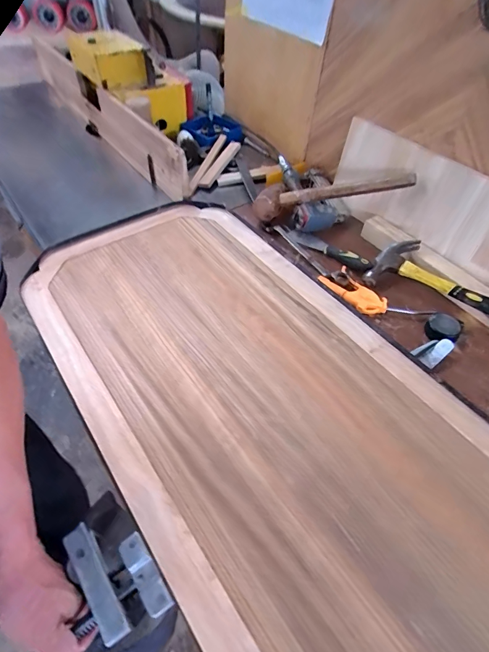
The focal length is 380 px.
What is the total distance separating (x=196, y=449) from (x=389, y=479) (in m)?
0.25

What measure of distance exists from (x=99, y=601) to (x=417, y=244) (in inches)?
29.68

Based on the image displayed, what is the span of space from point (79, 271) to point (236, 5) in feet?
2.30

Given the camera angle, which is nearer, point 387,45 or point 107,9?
point 387,45

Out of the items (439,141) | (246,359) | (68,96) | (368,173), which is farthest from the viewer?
(68,96)

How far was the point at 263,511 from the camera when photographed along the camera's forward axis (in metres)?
0.45

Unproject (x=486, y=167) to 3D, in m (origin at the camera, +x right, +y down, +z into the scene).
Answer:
(0.431, -0.282, 0.673)

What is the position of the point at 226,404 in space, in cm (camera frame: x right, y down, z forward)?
(-2.6, 11.2, 53.6)

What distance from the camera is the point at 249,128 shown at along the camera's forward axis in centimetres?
101.3

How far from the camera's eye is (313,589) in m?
0.40

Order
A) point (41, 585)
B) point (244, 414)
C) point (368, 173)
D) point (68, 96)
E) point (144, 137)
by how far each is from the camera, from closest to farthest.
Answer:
1. point (41, 585)
2. point (244, 414)
3. point (368, 173)
4. point (144, 137)
5. point (68, 96)

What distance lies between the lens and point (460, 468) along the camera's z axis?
486 mm

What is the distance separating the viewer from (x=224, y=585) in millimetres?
402

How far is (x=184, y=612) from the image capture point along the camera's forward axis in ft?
1.26

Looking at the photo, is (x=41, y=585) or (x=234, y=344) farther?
(x=234, y=344)

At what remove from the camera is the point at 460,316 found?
70.0 cm

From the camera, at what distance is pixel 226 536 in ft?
1.42

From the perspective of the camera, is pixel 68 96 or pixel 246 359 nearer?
pixel 246 359

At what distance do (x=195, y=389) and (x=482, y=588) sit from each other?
40.3 centimetres

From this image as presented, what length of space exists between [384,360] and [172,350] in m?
0.33

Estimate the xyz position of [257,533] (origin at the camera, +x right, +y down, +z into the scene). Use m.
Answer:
(0.015, 0.238, 0.434)

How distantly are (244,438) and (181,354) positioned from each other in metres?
0.17

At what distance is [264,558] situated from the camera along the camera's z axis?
0.42 m
